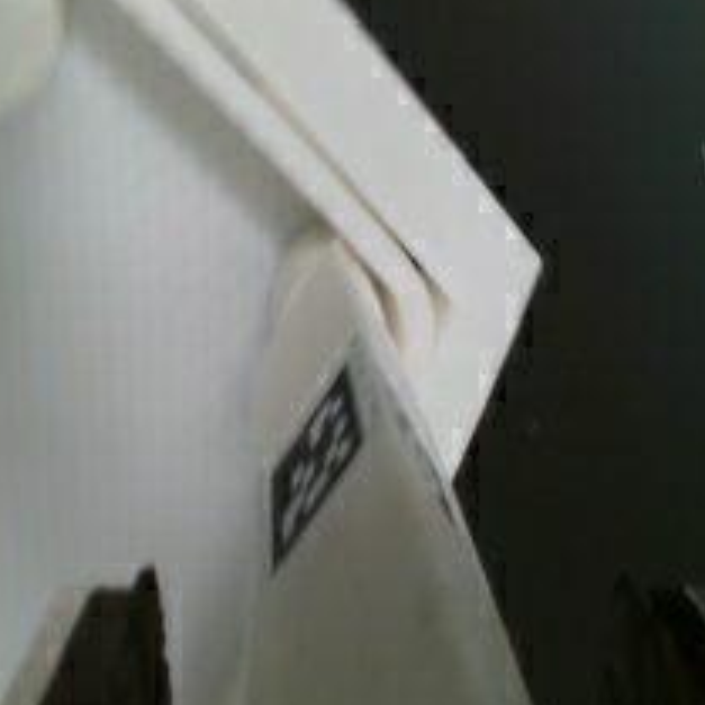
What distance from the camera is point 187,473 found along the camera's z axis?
0.580 ft

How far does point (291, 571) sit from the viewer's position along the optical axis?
0.291ft

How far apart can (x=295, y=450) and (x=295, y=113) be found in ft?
0.178

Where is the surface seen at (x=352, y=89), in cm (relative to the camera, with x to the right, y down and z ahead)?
(0.0, -3.8, 13.8)

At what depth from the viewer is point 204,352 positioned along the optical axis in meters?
0.170

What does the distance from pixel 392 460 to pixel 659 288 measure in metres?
0.162

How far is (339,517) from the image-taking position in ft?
0.279

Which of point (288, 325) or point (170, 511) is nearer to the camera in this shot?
point (288, 325)

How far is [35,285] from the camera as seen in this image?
15.7cm

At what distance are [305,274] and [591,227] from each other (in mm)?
108

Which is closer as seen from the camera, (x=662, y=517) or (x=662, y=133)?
(x=662, y=133)

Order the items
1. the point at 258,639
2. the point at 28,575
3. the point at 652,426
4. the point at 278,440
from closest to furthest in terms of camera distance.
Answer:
1. the point at 258,639
2. the point at 278,440
3. the point at 28,575
4. the point at 652,426

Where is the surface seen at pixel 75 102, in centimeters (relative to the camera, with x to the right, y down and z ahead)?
(-7.8, -4.0, 15.0)

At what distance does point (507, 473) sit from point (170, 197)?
132 mm

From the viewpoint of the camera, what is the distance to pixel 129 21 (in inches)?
5.84

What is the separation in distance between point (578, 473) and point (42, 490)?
19.1 centimetres

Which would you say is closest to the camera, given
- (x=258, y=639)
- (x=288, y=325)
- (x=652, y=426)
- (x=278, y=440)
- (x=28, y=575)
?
(x=258, y=639)

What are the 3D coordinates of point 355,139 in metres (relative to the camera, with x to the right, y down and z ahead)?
(0.001, -0.032, 0.141)

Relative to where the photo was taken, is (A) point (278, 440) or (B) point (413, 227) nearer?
(A) point (278, 440)

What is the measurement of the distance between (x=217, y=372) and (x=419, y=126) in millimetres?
78

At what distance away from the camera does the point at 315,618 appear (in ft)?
0.258

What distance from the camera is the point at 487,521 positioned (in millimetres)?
205

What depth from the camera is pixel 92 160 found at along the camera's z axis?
15.4 cm
